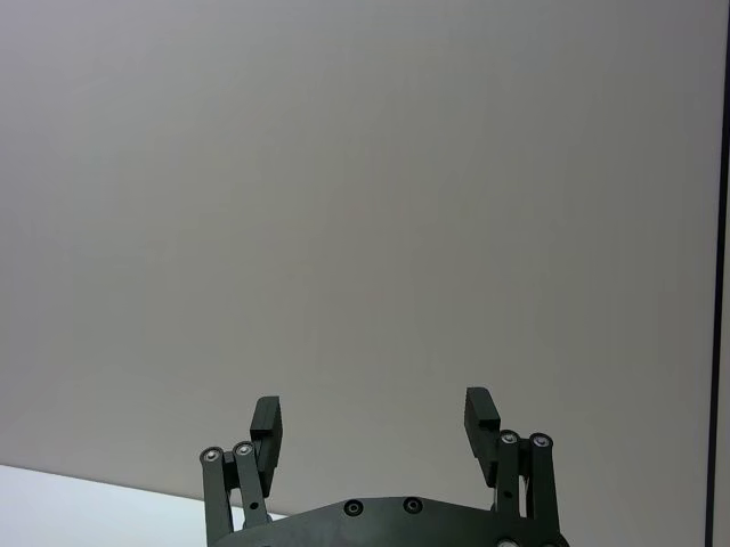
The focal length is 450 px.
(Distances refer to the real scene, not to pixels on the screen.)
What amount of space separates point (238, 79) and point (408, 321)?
23.3cm

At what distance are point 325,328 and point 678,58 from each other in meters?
0.295

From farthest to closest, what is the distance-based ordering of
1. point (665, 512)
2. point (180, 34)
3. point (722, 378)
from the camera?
point (180, 34) > point (665, 512) > point (722, 378)

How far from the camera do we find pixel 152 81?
38.0 centimetres

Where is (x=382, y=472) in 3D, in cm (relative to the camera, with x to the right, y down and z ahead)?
(1.8, 17.0, 38.2)

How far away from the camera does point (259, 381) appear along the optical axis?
0.407 m

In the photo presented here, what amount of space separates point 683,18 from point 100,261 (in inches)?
19.56

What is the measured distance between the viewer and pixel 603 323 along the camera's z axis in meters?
0.297

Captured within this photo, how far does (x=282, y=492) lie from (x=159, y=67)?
39.6 centimetres

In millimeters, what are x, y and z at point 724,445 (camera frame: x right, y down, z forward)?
(234, 110, 287)

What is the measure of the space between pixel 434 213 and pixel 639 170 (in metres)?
0.130

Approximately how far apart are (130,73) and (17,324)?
32.3cm

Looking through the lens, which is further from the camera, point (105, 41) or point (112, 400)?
point (112, 400)

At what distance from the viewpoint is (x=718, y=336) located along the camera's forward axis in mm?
276

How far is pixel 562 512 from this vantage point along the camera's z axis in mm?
333

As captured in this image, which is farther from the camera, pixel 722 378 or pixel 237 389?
pixel 237 389

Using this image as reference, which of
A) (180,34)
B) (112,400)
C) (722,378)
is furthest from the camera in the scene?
(112,400)

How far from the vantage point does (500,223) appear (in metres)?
0.308

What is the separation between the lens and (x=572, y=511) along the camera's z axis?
0.331 m

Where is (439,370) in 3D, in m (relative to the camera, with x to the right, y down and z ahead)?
(0.060, 0.075, 0.346)

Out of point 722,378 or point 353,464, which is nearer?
point 722,378

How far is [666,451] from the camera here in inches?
11.82

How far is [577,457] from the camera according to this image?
0.322m
